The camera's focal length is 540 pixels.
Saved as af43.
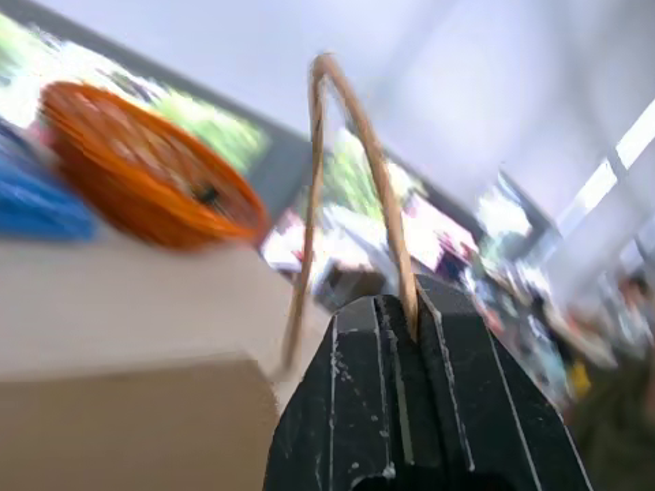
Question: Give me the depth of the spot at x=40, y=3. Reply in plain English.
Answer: Around 0.702 meters.

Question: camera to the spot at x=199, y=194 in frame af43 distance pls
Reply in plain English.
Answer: Looks like 0.676 meters.

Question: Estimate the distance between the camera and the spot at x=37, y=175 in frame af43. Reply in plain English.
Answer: 0.438 meters from the camera.

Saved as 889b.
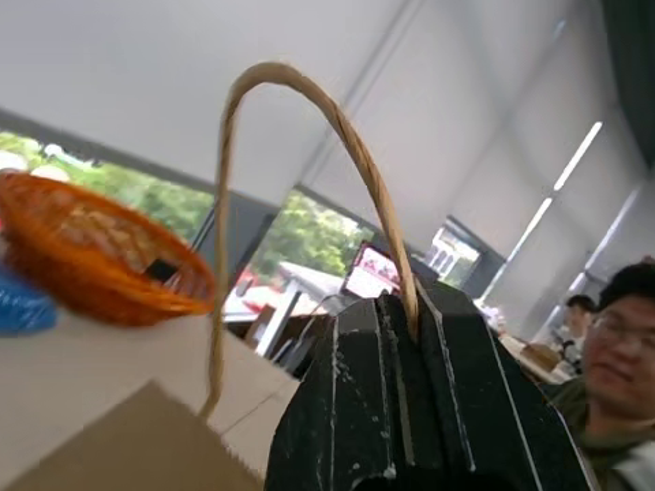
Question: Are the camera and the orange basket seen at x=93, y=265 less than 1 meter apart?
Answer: Yes.

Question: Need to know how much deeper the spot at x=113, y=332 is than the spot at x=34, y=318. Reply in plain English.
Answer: 0.099 meters, approximately.

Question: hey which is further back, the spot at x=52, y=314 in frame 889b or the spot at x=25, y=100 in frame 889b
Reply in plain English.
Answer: It's the spot at x=25, y=100 in frame 889b.

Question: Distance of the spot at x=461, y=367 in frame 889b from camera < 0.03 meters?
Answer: No.

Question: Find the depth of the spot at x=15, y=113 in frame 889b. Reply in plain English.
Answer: 0.791 meters.

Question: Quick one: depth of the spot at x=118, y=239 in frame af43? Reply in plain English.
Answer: Approximately 0.526 meters.

